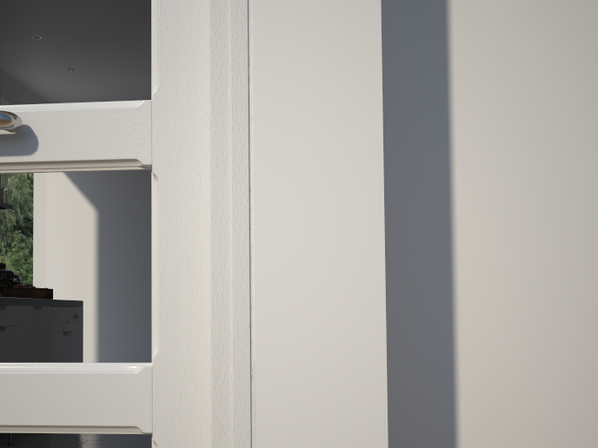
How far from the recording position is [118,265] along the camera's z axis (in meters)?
6.49

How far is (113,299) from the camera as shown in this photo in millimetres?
6455

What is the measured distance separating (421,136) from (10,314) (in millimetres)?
3370

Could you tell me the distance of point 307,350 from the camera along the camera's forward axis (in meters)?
1.17

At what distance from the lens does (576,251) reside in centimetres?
138

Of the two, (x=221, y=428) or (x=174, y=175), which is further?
(x=174, y=175)

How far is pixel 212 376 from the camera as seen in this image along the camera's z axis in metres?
1.18

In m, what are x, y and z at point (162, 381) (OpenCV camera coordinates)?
(-0.22, 0.26, 1.23)

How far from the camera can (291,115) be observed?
1213 mm

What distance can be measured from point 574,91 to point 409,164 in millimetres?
312

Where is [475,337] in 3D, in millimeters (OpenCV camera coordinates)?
(309, 200, 1369)

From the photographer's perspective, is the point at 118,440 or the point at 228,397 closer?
the point at 228,397

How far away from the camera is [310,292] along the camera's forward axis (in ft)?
3.88

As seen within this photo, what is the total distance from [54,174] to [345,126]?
5822 millimetres

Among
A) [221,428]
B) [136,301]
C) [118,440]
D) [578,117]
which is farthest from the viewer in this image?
[136,301]

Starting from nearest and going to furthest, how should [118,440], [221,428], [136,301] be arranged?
[221,428]
[118,440]
[136,301]

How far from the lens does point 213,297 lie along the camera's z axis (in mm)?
1188

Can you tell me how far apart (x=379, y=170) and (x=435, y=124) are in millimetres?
266

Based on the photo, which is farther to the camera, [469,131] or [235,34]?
[469,131]

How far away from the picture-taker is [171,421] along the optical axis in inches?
48.0

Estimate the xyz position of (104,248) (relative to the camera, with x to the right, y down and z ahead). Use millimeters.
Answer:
(-1663, 210, 6507)

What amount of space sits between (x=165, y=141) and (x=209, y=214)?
14 cm

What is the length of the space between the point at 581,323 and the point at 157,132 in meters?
0.80
